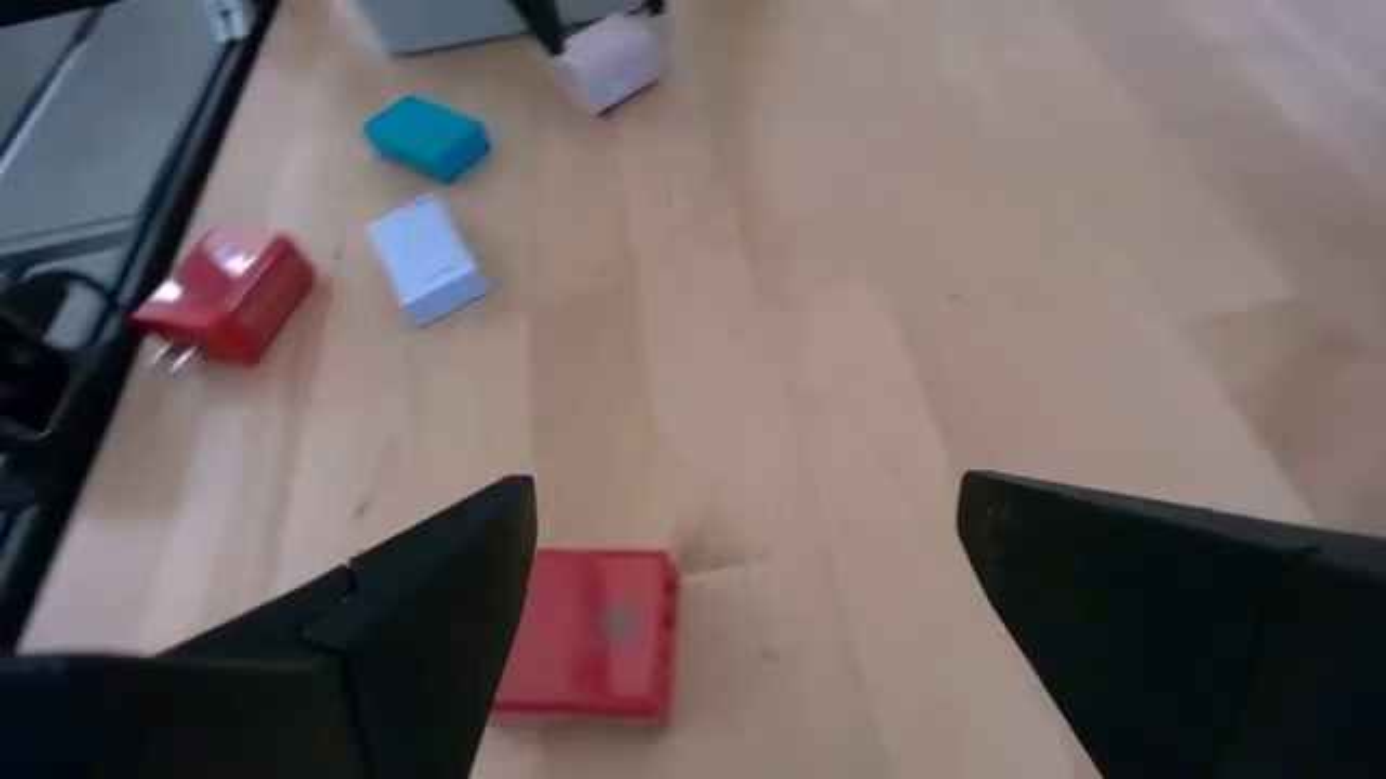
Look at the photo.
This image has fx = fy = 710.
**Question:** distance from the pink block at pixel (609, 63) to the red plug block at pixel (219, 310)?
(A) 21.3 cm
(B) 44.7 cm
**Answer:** (A)

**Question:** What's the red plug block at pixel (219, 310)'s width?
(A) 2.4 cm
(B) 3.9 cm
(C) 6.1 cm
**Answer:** (C)

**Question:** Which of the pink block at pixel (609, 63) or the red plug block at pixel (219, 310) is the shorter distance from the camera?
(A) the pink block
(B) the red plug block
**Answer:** (B)

